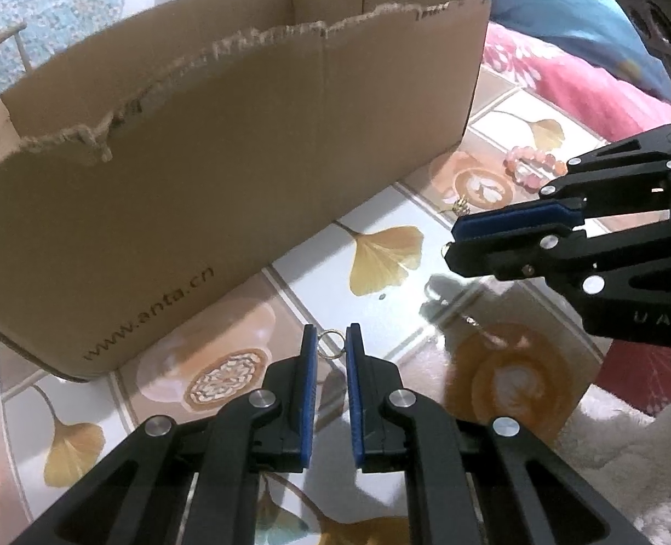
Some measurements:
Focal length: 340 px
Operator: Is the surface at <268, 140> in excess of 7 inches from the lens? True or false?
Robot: false
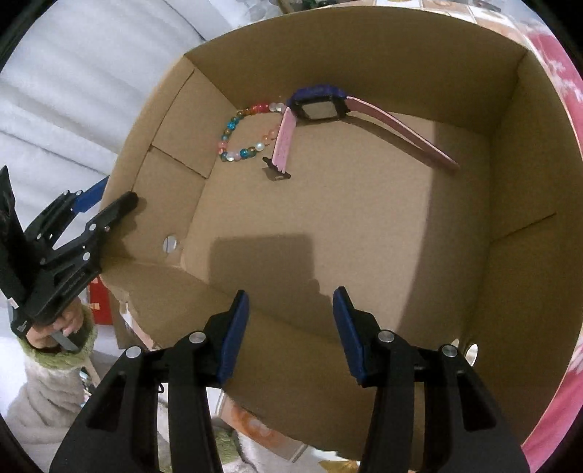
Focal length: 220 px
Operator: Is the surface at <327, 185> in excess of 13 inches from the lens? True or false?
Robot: false
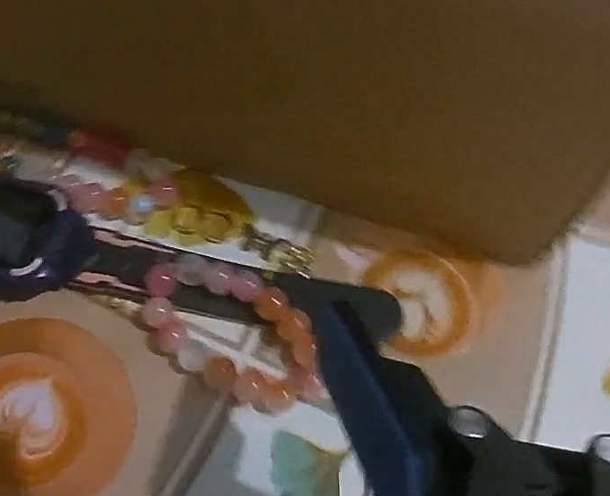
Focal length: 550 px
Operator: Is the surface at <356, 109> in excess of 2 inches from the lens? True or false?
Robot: true
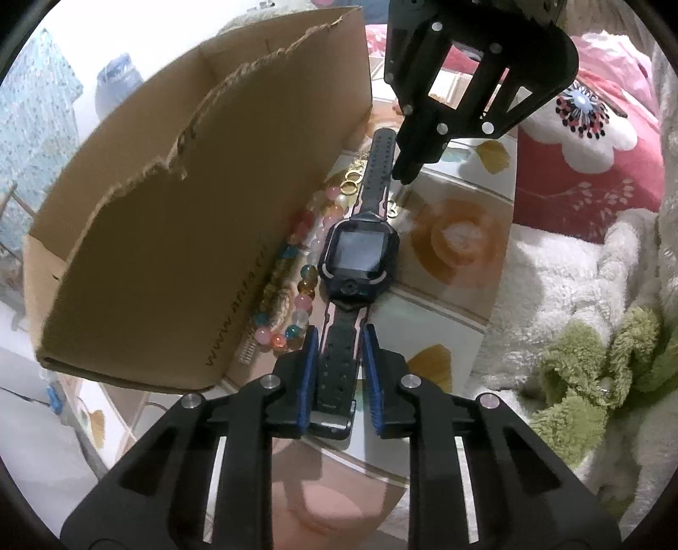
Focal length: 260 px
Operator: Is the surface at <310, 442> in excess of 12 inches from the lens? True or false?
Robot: false
